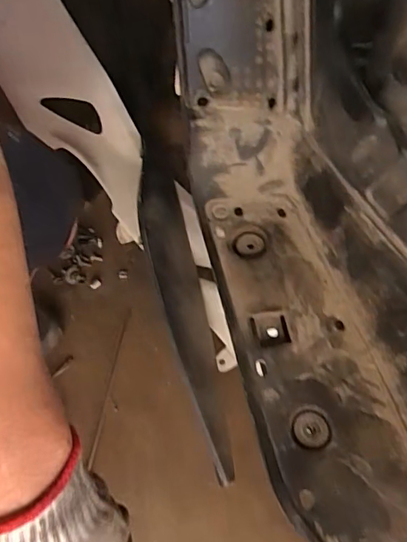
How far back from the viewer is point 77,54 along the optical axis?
2.399 feet

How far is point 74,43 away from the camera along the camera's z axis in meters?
0.73

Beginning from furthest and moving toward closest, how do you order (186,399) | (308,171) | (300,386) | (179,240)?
(186,399) > (179,240) > (308,171) > (300,386)

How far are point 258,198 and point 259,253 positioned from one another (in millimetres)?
55

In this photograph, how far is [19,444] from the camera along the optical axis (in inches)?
8.32

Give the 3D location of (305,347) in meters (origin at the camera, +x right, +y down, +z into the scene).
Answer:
(0.079, 0.060, 0.398)

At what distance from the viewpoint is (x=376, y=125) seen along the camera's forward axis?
33.4cm

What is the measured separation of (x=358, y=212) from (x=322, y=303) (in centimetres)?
8.4

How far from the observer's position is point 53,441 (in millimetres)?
221

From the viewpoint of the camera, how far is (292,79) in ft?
1.36

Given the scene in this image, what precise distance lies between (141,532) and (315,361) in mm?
412

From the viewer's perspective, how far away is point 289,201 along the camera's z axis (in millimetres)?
453

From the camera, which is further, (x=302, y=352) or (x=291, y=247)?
(x=291, y=247)

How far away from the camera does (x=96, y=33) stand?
32.47 inches

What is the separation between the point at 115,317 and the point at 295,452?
1.283 feet

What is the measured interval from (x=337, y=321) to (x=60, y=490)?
0.27m

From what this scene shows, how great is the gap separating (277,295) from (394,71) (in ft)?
0.61

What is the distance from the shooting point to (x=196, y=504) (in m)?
0.67

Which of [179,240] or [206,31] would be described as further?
[179,240]

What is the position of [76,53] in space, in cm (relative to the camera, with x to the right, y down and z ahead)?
(-20.0, -34.4, 73.1)

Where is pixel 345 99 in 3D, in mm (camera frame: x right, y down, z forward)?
(102, -126, 361)

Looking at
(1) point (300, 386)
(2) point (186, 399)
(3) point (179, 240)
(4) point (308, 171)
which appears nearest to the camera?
(1) point (300, 386)

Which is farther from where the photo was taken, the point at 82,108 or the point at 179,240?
the point at 82,108
